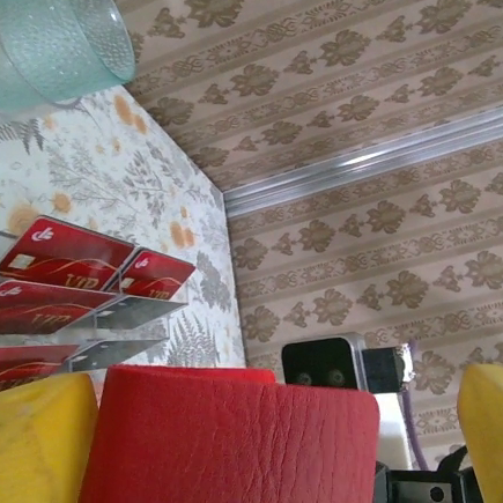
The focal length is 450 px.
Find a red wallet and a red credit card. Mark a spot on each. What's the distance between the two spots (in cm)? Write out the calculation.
Red wallet: pixel (186, 434), depth ~ 7.8 cm
Red credit card: pixel (14, 307), depth ~ 23.1 cm
Gap in the image plane ~ 11.7 cm
Depth gap = 23.1 - 7.8 = 15.3 cm
Straight-line distance = sqrt(gap in the image plane**2 + depth gap**2) = sqrt(11.7**2 + 15.3**2) = 19.3 cm
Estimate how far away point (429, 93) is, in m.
0.744
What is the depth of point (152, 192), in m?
0.597
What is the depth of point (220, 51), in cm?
59.6
